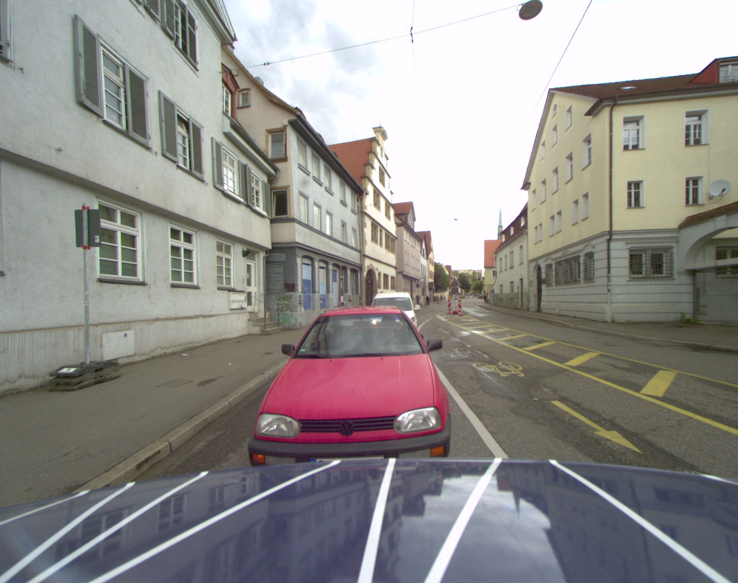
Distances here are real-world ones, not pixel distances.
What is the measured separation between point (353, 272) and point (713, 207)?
19.9 meters

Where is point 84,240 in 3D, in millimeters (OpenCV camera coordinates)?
(-4626, -825, 5539)

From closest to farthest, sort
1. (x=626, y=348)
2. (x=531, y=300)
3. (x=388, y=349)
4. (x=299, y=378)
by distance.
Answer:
(x=299, y=378), (x=388, y=349), (x=626, y=348), (x=531, y=300)

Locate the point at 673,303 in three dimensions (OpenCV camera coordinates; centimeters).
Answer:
(1479, 59, 1404)

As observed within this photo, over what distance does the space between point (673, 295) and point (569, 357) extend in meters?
11.7

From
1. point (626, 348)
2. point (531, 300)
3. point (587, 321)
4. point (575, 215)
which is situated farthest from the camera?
point (531, 300)

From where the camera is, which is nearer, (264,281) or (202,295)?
(202,295)

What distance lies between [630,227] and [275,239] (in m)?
16.9

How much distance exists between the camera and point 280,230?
576 inches

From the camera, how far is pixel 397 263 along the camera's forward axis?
113 feet

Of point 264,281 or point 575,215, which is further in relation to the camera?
point 575,215

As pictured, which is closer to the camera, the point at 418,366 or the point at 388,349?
the point at 418,366

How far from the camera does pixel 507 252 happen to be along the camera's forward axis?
114 feet

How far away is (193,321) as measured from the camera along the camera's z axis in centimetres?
933

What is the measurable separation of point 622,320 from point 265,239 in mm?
17213

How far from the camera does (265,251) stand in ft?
45.1

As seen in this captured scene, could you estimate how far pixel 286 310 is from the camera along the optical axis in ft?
48.0

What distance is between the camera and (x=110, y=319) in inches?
268

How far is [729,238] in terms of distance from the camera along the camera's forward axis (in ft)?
44.1

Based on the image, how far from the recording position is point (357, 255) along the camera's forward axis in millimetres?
23333

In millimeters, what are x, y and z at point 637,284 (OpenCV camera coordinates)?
(13233, -370, 14408)

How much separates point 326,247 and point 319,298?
10.2ft

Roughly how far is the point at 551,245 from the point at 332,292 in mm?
15849
